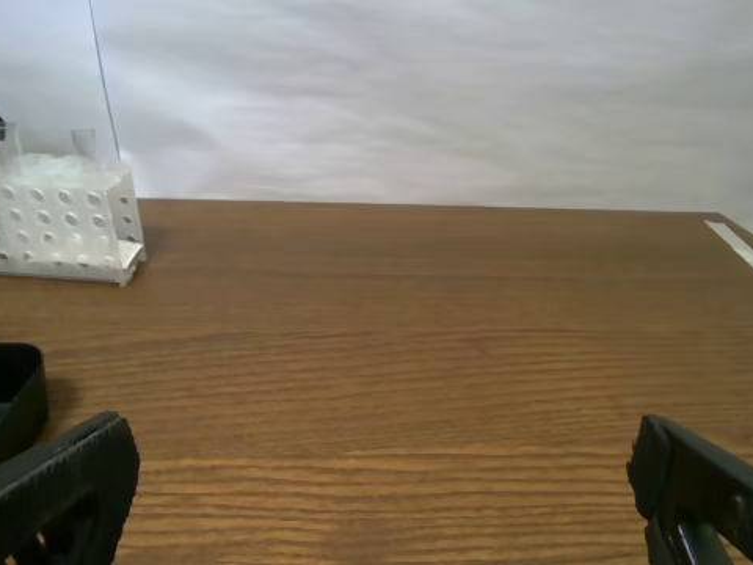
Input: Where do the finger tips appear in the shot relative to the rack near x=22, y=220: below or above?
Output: below
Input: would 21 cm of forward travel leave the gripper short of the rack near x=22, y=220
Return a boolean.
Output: true
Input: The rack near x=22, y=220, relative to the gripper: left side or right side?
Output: left
